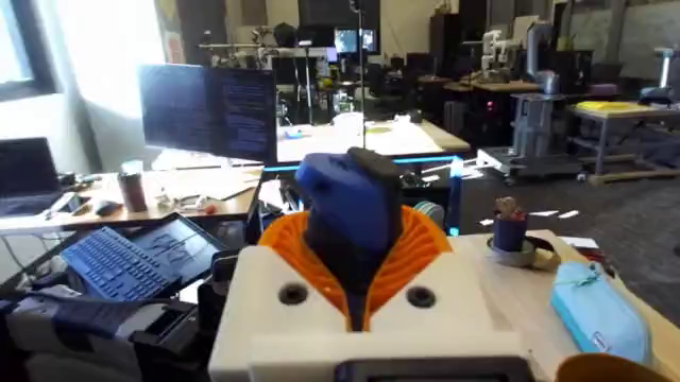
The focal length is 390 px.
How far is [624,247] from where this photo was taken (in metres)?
2.896

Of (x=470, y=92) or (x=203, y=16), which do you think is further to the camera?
(x=470, y=92)

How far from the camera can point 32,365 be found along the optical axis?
0.467 metres

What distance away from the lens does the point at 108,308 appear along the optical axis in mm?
437

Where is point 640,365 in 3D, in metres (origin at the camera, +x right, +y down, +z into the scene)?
(0.351, 0.215, 0.464)

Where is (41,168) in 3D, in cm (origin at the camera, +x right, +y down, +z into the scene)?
(-136.1, -7.8, 174.8)

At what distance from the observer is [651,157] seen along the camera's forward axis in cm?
470.4

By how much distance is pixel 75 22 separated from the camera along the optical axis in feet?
10.126

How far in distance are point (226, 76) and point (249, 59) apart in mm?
4782

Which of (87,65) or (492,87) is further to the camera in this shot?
(492,87)

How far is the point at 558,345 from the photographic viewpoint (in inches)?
25.28

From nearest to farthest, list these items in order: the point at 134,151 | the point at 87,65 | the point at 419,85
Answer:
the point at 87,65 → the point at 134,151 → the point at 419,85

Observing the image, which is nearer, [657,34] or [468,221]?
[468,221]

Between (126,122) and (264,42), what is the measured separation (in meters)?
3.170

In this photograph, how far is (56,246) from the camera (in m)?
2.832

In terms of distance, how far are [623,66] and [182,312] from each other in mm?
6761

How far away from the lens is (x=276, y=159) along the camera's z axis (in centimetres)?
160.9

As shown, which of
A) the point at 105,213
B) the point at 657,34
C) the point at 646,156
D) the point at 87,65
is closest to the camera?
the point at 105,213

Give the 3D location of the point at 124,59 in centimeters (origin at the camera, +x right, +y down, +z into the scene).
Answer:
(-180.1, -103.1, 318.4)

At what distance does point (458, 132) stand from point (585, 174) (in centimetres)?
214.2

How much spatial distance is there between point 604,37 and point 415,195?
17.448 feet

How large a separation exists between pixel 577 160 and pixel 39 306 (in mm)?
5213

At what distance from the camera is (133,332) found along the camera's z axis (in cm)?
40.4
